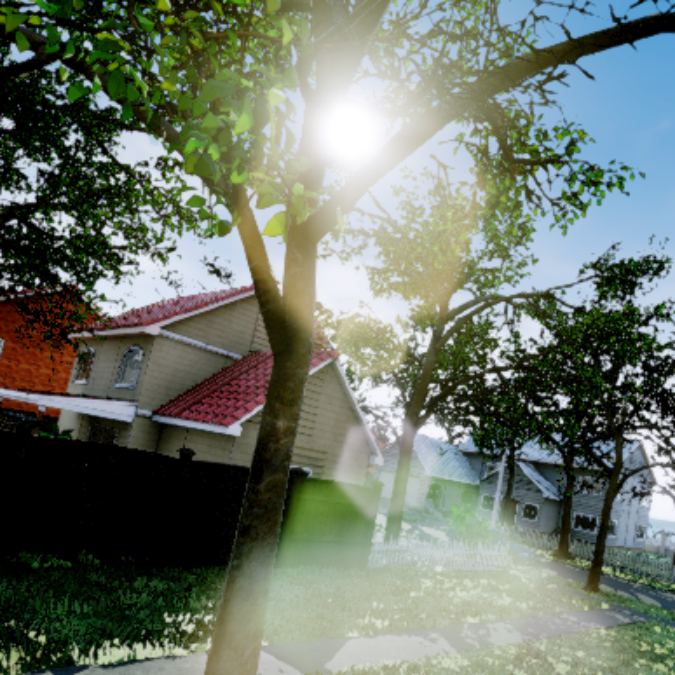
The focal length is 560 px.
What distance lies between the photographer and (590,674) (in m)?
9.74

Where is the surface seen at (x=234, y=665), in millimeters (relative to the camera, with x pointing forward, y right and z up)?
(5014, -955, -3095)

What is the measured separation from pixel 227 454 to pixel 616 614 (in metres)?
13.2

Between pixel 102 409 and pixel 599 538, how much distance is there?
18927 mm

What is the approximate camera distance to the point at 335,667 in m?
7.95

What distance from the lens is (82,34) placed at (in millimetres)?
17756

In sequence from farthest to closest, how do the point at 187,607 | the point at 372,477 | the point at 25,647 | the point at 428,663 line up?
1. the point at 372,477
2. the point at 187,607
3. the point at 428,663
4. the point at 25,647

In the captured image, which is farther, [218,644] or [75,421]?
[75,421]

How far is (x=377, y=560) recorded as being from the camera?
15.7 metres

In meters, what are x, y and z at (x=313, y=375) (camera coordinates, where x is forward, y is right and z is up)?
(19.43, -0.78, -1.46)

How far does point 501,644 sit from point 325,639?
4.02 m

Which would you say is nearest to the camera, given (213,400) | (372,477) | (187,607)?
(187,607)

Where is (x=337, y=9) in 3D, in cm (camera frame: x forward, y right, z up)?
(748, 4, 403)

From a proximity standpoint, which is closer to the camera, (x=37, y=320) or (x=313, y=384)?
(x=313, y=384)

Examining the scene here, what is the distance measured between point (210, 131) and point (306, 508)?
41.1ft

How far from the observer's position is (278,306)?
5.91 metres

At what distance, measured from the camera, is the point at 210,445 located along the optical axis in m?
18.2

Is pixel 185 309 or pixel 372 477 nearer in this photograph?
pixel 185 309

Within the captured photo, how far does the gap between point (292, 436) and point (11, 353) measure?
3194 cm

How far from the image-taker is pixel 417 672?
8339mm

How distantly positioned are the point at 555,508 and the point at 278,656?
41.5m

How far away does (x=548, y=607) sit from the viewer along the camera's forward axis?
591 inches

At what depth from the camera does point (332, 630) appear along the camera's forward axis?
381 inches
